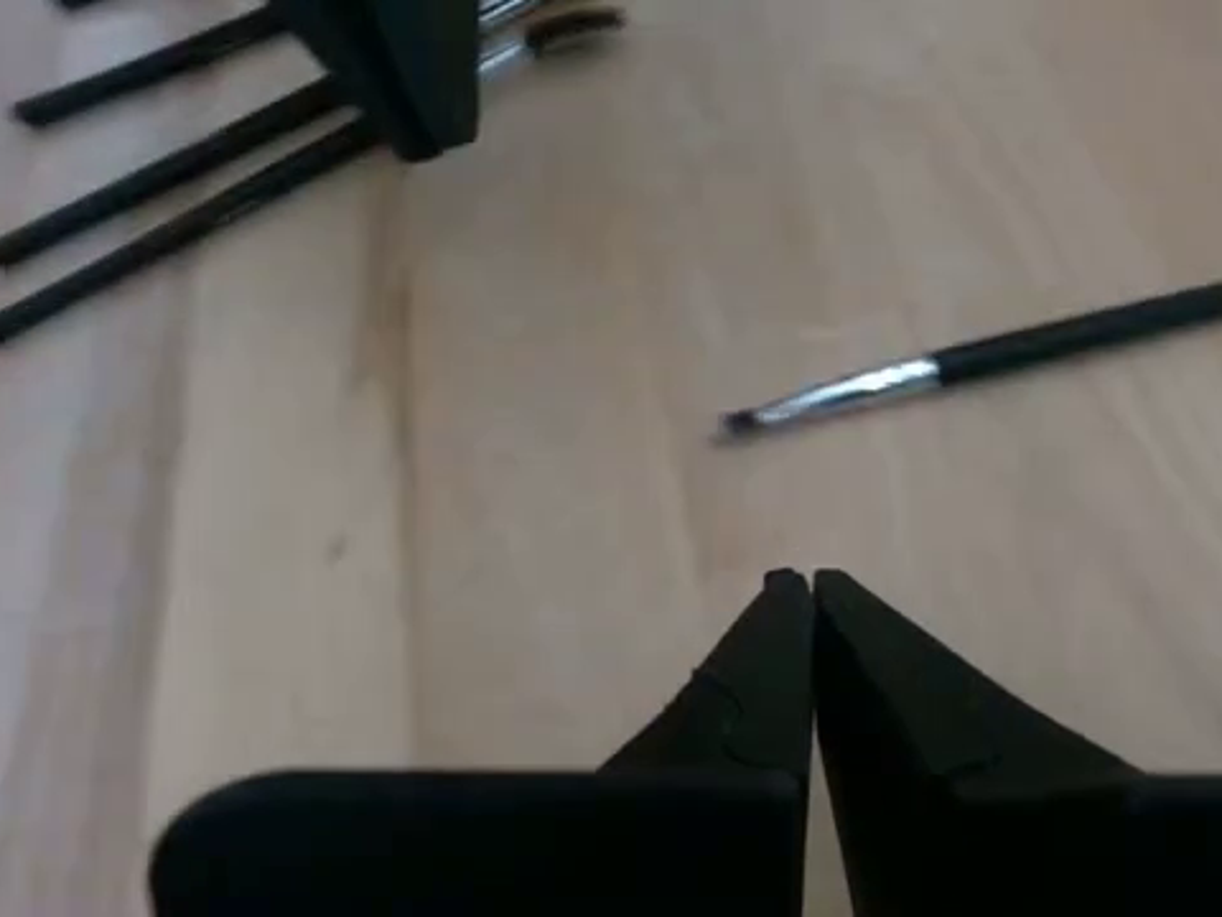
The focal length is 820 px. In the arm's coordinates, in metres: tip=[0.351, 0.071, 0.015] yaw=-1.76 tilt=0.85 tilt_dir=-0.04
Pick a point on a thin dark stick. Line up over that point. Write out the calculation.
Thin dark stick: pixel (306, 103)
Going straight down, the gripper lands at: (811, 636)
Error right in the picture ≈ -0.112 m
Error up in the picture ≈ 0.130 m
Picture right, in the arm's axes = (cos(yaw), sin(yaw)) = (cos(-1.76), sin(-1.76)) = (-0.188, -0.982)
Picture up, in the arm's axes = (-sin(yaw), cos(yaw)) = (0.982, -0.188)
Move = error right × picture right + error up × picture up = -0.112 × (-0.188, -0.982) + 0.130 × (0.982, -0.188) = (0.149, 0.086) m
Target = tip + move = (0.351, 0.071) + (0.149, 0.086) = (0.500, 0.157) m
Length of the move = √(0.149² + 0.086²) = 0.172 m
Lined up before moving (within 0.02 m)? 0.172 ≥ 0.02, so no
